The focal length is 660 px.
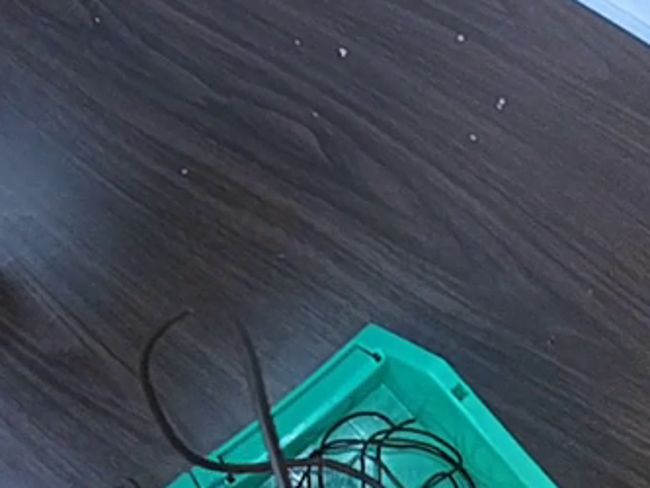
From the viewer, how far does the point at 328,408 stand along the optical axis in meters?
0.313

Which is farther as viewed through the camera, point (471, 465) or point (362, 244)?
point (362, 244)

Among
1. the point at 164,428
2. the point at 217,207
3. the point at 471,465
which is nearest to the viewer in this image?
the point at 471,465

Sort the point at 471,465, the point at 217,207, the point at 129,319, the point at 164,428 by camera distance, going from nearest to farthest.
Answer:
the point at 471,465 → the point at 164,428 → the point at 129,319 → the point at 217,207

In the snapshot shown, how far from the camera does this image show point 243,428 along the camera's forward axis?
13.71 inches

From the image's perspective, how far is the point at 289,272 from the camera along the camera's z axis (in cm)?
38.2

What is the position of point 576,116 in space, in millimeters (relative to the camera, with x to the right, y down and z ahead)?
(174, -87, 430)

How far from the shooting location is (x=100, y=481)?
33.4 centimetres

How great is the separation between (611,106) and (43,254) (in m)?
0.394

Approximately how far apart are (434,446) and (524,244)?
13.7cm

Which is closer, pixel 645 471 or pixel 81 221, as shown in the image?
pixel 645 471

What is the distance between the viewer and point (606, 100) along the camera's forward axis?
0.436 meters

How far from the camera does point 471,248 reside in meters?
0.392

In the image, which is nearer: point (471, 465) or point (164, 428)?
point (471, 465)

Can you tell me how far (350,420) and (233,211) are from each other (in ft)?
0.465

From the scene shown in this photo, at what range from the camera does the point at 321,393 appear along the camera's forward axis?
317mm

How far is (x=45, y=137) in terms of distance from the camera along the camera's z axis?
41.0cm

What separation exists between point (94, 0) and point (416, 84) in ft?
0.810

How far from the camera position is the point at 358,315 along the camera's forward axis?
37.4cm

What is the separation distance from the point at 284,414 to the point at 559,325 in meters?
0.173

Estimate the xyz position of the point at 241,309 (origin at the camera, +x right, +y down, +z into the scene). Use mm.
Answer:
(-48, 37, 373)

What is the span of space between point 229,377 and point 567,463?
19.7cm

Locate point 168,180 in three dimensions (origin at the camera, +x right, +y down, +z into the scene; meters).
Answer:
(-0.096, -0.039, 0.401)
